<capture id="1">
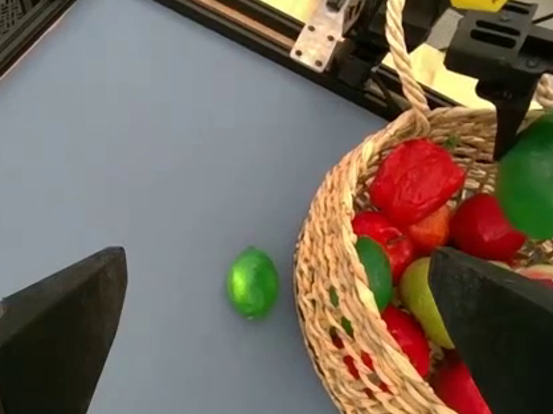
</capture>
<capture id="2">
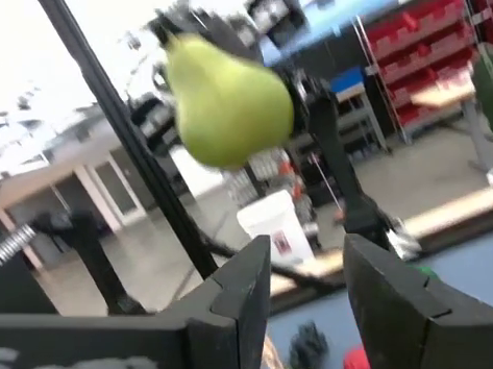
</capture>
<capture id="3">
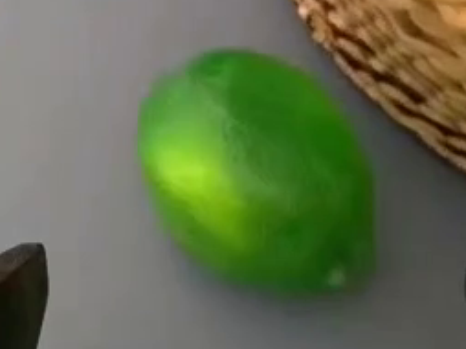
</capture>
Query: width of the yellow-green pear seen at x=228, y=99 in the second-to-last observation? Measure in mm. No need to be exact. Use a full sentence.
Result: The yellow-green pear seen at x=228, y=99 in the second-to-last observation has a width of 75 mm.
